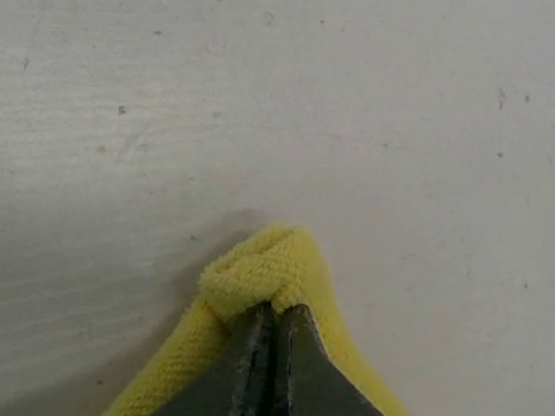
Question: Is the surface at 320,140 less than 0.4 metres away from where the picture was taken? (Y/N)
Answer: Y

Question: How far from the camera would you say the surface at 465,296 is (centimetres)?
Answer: I'd say 20.3 centimetres.

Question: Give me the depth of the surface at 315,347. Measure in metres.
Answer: Estimated at 0.115 metres.

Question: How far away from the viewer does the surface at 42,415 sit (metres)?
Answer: About 0.132 metres.

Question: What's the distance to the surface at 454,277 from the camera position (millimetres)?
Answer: It's about 200 millimetres away.

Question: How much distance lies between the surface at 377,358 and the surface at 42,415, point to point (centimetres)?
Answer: Around 9.3 centimetres, point to point.

